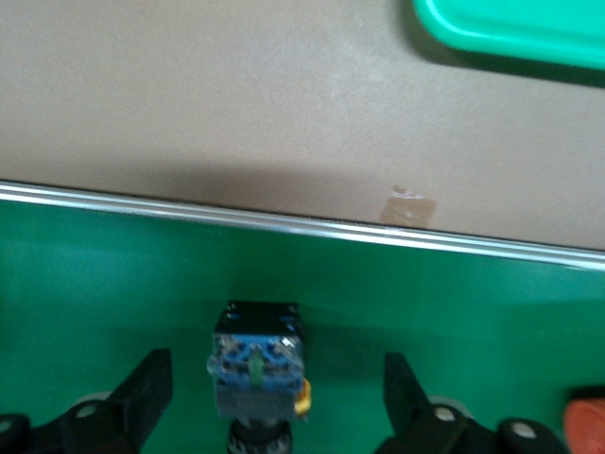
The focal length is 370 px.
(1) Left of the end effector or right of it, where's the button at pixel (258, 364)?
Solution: Left.
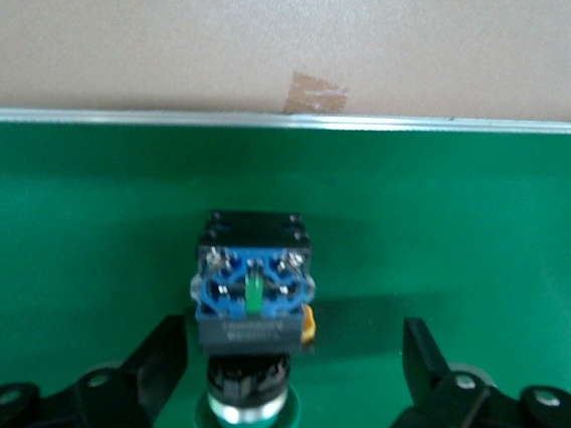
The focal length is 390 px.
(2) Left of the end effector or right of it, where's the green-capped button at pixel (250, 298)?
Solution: Left.
